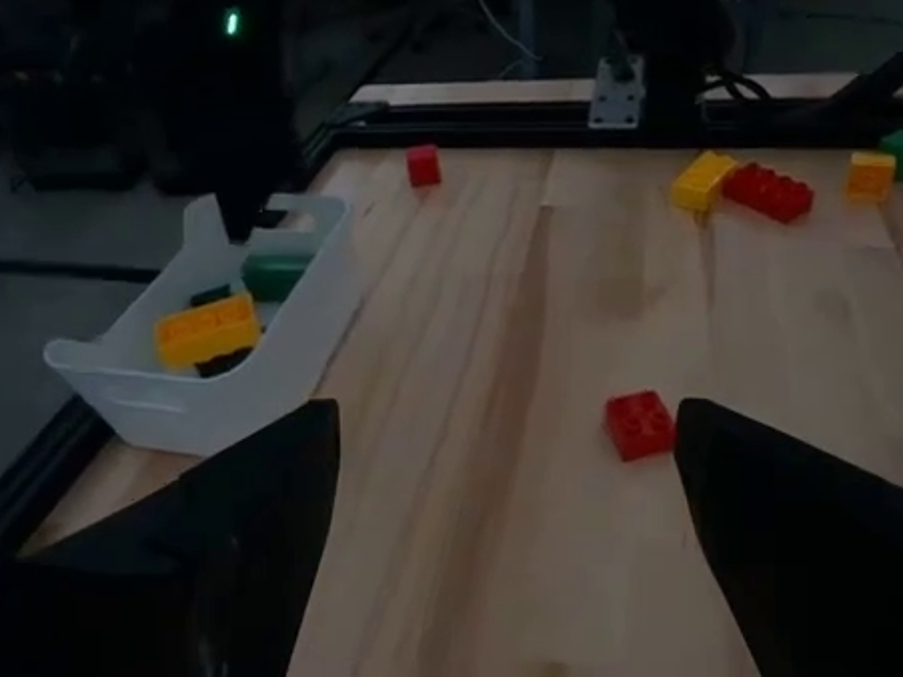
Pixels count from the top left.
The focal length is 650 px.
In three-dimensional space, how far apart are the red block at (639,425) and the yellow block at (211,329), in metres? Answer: Going straight from the red block at (639,425) to the yellow block at (211,329) covers 0.275 m.
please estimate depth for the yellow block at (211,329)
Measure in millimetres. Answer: In camera coordinates, the yellow block at (211,329) has a depth of 421 mm.
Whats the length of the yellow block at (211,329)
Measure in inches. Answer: The overall length of the yellow block at (211,329) works out to 2.5 in.
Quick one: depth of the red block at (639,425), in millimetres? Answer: Seen from the camera, the red block at (639,425) lies at a depth of 367 mm.
